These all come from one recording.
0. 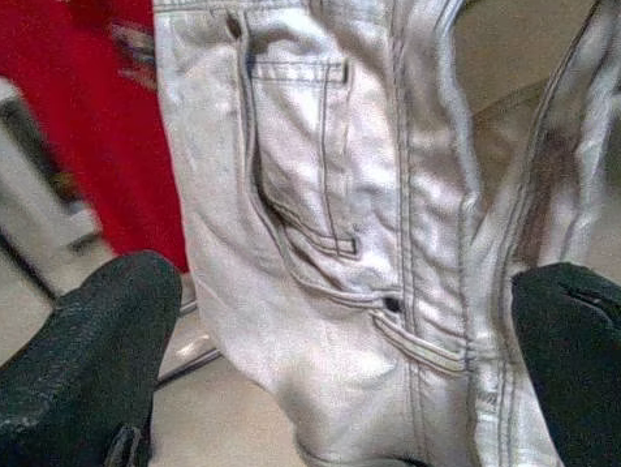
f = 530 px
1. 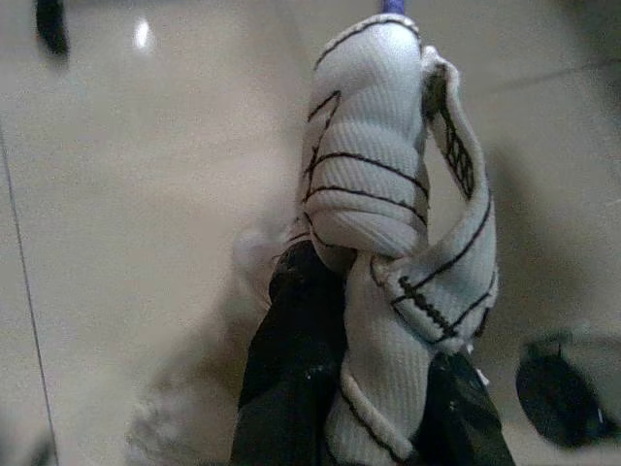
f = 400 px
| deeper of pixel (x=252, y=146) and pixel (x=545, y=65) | Pixel (x=545, y=65) |
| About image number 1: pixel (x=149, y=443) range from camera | 0.53m |
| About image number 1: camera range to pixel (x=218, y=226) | 0.63m |
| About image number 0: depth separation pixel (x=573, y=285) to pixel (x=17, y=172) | 0.91m |
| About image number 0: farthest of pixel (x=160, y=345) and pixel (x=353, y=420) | Pixel (x=353, y=420) |
